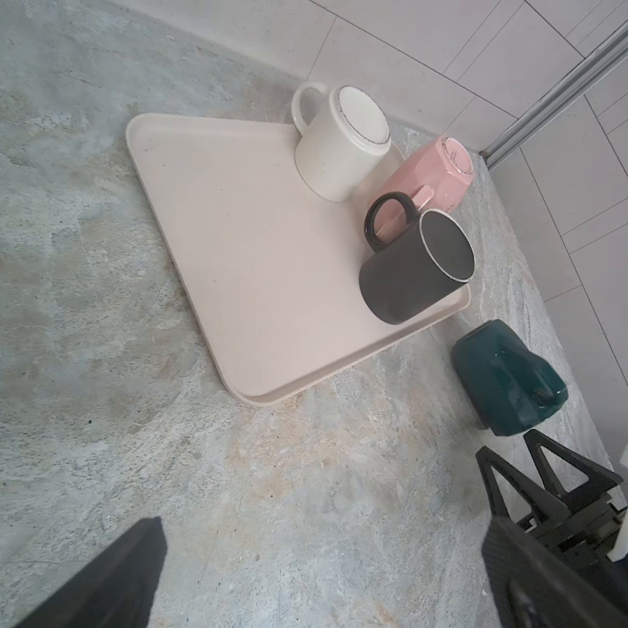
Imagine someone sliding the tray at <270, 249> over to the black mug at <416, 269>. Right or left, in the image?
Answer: right
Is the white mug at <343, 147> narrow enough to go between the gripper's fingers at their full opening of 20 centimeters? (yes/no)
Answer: Yes
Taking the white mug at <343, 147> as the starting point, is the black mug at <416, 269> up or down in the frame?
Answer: down
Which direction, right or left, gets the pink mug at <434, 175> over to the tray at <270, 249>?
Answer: left
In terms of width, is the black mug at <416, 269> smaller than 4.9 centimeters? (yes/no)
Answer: No
